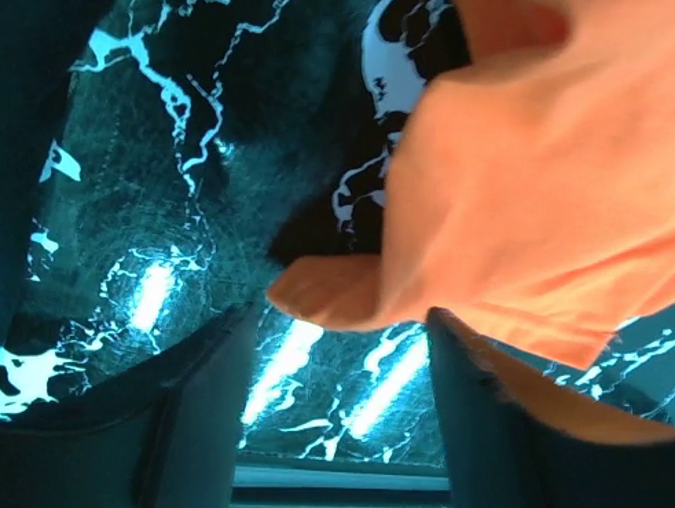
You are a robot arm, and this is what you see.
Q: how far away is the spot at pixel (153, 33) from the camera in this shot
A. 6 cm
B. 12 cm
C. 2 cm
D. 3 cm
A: B.
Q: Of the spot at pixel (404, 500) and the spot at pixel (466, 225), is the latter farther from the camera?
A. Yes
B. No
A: B.
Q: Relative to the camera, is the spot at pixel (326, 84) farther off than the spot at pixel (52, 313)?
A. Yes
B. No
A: B.
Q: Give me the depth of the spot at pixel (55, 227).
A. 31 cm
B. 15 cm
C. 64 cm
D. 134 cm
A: B.
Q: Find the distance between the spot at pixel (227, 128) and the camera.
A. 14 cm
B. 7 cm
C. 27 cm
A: A.
